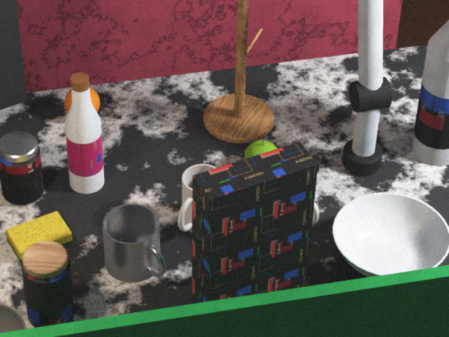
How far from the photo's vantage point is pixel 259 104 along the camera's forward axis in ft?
7.720

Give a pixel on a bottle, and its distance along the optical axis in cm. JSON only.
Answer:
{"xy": [83, 139], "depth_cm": 210.4}

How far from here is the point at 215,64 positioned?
276.3 cm

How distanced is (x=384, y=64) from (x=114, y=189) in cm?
62.1

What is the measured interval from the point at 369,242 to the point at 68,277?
0.519 meters

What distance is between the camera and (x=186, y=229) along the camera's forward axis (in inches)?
82.34

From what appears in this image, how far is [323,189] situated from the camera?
221.0 centimetres

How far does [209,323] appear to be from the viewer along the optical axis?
171.0cm

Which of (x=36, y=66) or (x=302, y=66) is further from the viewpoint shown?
(x=36, y=66)

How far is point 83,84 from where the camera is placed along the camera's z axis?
2047 mm

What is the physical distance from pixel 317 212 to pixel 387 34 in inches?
33.27

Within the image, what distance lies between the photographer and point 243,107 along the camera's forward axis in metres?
2.313

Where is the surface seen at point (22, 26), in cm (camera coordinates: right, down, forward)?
(-41.3, -29.0, 258.4)

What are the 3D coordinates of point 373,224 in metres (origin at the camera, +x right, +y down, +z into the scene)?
(0.250, 0.094, 2.127)

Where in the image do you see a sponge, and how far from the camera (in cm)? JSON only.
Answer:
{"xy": [38, 232], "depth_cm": 208.3}

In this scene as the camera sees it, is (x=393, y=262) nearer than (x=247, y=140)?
Yes

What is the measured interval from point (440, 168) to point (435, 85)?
180 millimetres

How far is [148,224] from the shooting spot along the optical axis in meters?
2.062

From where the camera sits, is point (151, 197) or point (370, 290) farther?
point (151, 197)
